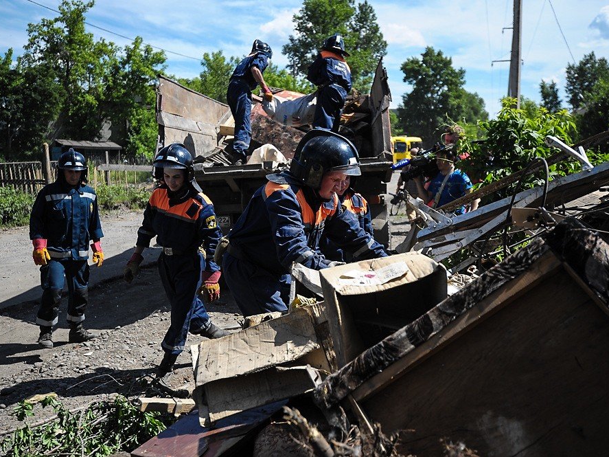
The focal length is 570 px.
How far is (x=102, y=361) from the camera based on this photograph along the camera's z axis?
5001 millimetres

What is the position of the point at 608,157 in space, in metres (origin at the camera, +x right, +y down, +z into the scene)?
(2.70, -0.63, 5.15)

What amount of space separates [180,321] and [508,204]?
2.61 metres

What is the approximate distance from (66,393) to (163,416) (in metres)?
1.57

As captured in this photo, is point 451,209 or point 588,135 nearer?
point 451,209

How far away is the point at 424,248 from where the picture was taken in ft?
12.1

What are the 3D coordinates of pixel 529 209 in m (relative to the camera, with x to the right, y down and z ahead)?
(1.15, -0.10, 2.97)

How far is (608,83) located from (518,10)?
10.3ft

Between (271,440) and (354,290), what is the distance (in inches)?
21.7

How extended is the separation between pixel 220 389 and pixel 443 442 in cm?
94

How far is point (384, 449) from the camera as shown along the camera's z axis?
4.39 feet

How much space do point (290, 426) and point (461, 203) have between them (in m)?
2.90

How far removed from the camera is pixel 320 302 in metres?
2.22

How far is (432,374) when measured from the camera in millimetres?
1454

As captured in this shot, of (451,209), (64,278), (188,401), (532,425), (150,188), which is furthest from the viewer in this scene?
(150,188)

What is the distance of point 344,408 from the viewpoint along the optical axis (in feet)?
4.96

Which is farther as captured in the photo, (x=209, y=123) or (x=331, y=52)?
(x=209, y=123)

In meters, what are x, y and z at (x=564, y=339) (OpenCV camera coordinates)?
(0.60, 0.26, 1.33)

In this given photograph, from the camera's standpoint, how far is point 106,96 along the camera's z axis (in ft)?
106

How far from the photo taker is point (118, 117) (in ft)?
106

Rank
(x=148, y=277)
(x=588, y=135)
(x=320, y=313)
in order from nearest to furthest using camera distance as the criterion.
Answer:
(x=320, y=313), (x=148, y=277), (x=588, y=135)

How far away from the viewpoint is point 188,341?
550 cm
